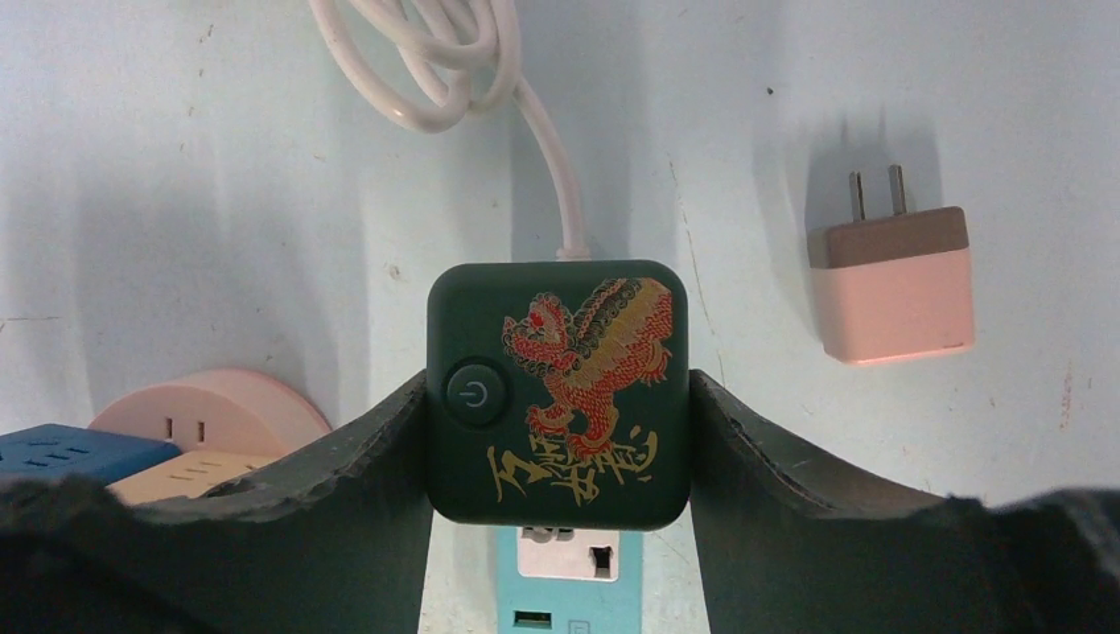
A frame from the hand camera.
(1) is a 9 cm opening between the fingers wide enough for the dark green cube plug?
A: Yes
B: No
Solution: A
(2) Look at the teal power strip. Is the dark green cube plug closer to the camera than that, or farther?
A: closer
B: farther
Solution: A
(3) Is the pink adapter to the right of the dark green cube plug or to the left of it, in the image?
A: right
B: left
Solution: A
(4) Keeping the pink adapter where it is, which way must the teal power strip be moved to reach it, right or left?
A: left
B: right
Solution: B
